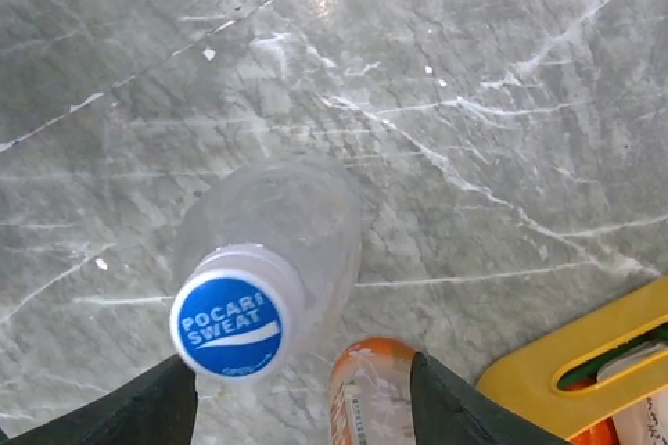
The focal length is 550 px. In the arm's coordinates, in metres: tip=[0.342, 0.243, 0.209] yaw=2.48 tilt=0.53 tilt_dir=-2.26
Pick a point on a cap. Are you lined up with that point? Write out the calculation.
Cap: at (237, 305)
Going straight down, the gripper lands at: (309, 222)
Error right in the picture ≈ -0.016 m
Error up in the picture ≈ 0.022 m (measured in the arm's xy plane; from this camera angle, the point appears below the landing spot)
Picture right, in the arm's axes = (cos(yaw), sin(yaw)) = (cos(2.48), sin(2.48)) = (-0.789, 0.614)
Picture up, in the arm's axes = (-sin(yaw), cos(yaw)) = (-0.614, -0.789)
Move = error right × picture right + error up × picture up = -0.016 × (-0.789, 0.614) + 0.022 × (-0.614, -0.789) = (-0.001, -0.027) m
New position = tip + move = (0.342, 0.243) + (-0.001, -0.027) = (0.341, 0.216) m
Distance to move = √((-0.001)² + (-0.027)²) = 0.027 m
Lined up (within 0.02 m)? 0.027 ≥ 0.02, so no
